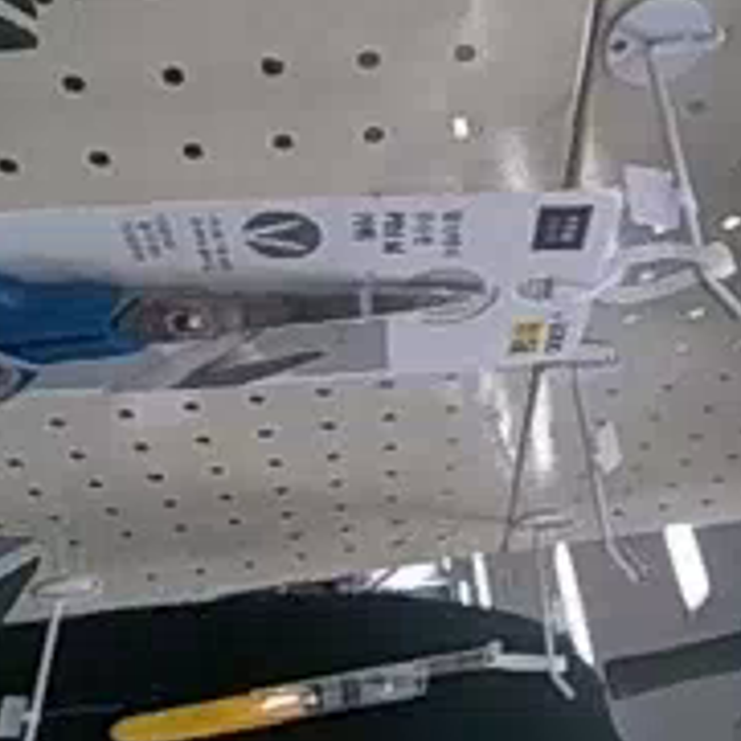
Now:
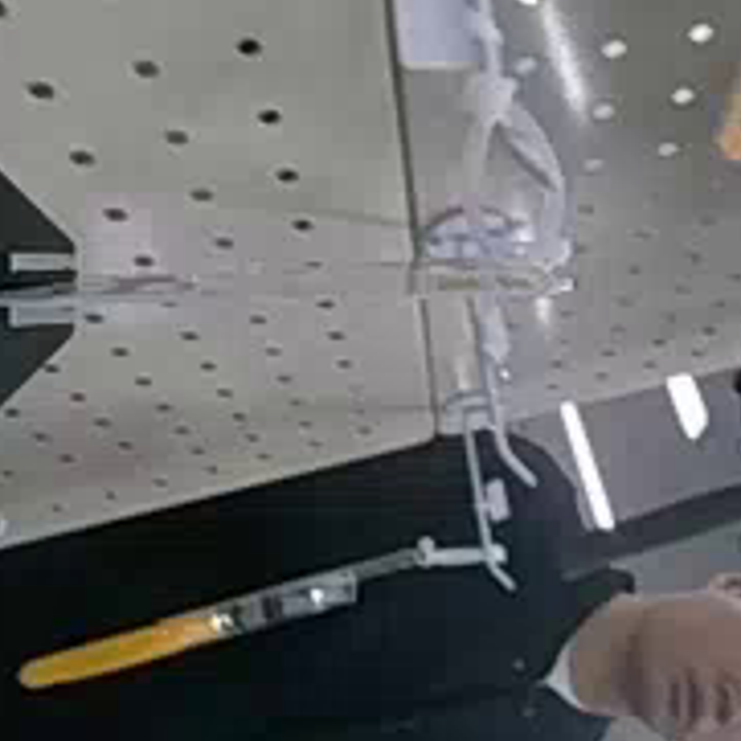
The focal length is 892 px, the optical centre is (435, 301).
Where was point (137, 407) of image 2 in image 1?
[258, 487]
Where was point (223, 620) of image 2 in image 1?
[305, 698]
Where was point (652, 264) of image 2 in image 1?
[727, 406]
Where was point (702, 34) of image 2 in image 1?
out of view
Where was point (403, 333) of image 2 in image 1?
[503, 445]
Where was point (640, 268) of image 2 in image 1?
[716, 408]
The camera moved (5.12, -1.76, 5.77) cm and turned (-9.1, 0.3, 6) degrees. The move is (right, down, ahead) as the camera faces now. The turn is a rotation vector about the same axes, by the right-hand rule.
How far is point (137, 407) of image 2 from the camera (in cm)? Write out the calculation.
In image 1: (258, 487)
Lens distortion: small
Corrected for the turn = (258, 487) rotated by (9.1, -0.3, -6) degrees = (270, 360)
Shift in x = 270 − 137 = 133 px
Pixels from centre = 270 − 435 = -165 px
Depth = (focal length × move right − pixels from centre × move ahead) ÷ shift = (892 × 5.12 − (-165) × 5.77) ÷ 133 = (4567.04 − (-952.05)) ÷ 133 = 5519.09 ÷ 133 = 41.5 cm
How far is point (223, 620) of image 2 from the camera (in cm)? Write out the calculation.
In image 1: (305, 698)
Lens distortion: small
Corrected for the turn = (305, 698) rotated by (9.1, -0.3, -6) degrees = (340, 549)
Shift in x = 340 − 223 = 117 px
Pixels from centre = 340 − 435 = -95 px
Depth = (focal length × move right − pixels from centre × move ahead) ÷ shift = (892 × 5.12 − (-95) × 5.77) ÷ 117 = (4567.04 − (-548.15)) ÷ 117 = 5115.19 ÷ 117 = 43.7 cm
